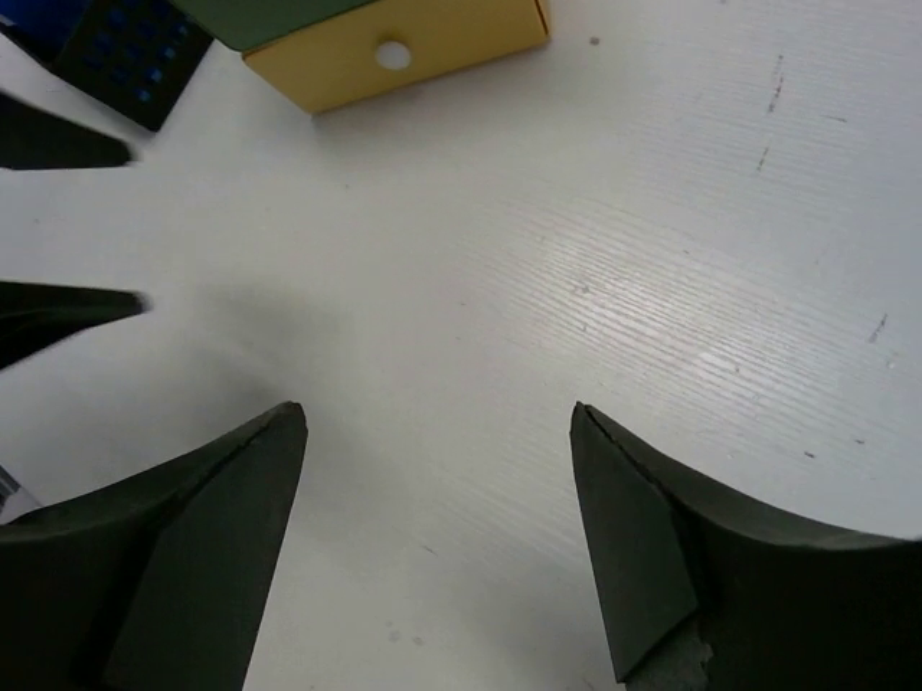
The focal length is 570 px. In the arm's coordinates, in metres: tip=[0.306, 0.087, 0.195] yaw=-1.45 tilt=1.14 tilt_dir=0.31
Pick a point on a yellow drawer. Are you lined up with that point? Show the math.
Yellow drawer: at (324, 65)
Where the gripper would land if lowered straight down: (573, 448)
Gap right in the picture ≈ -0.141 m
Gap up in the picture ≈ 0.244 m
Picture right, in the arm's axes = (cos(yaw), sin(yaw)) = (cos(-1.45), sin(-1.45)) = (0.121, -0.993)
Picture up, in the arm's axes = (-sin(yaw), cos(yaw)) = (0.993, 0.121)
Move = gap right × picture right + gap up × picture up = -0.141 × (0.121, -0.993) + 0.244 × (0.993, 0.121) = (0.225, 0.170) m
Target = tip + move = (0.306, 0.087) + (0.225, 0.170) = (0.531, 0.257) m
Distance to move = √(0.225² + 0.170²) = 0.282 m
Lined up (within 0.02 m)? 0.282 ≥ 0.02, so no
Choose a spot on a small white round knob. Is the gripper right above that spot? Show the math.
Small white round knob: at (392, 53)
Where the gripper would land if lowered straight down: (573, 448)
Gap right in the picture ≈ -0.094 m
Gap up in the picture ≈ 0.241 m
Picture right, in the arm's axes = (cos(yaw), sin(yaw)) = (cos(-1.45), sin(-1.45)) = (0.121, -0.993)
Picture up, in the arm's axes = (-sin(yaw), cos(yaw)) = (0.993, 0.121)
Move = gap right × picture right + gap up × picture up = -0.094 × (0.121, -0.993) + 0.241 × (0.993, 0.121) = (0.228, 0.123) m
Target = tip + move = (0.306, 0.087) + (0.228, 0.123) = (0.534, 0.210) m
Distance to move = √(0.228² + 0.123²) = 0.259 m
Lined up (within 0.02 m)? 0.259 ≥ 0.02, so no
